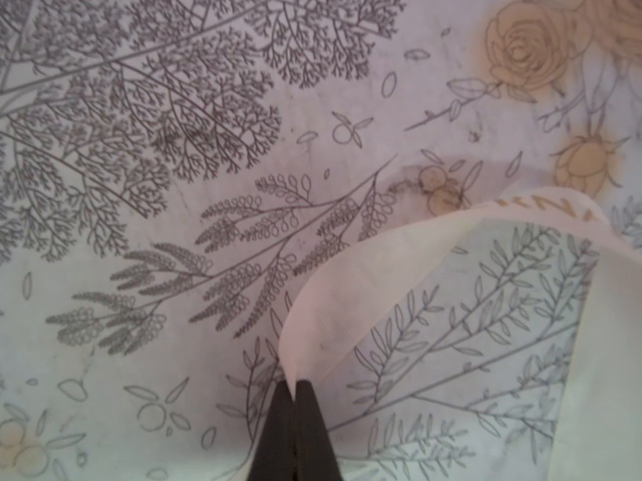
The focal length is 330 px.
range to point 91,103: 9 cm.
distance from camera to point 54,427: 9 cm.
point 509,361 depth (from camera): 11 cm.
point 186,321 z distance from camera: 10 cm.
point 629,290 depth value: 11 cm.
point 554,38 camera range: 10 cm.
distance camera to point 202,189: 9 cm.
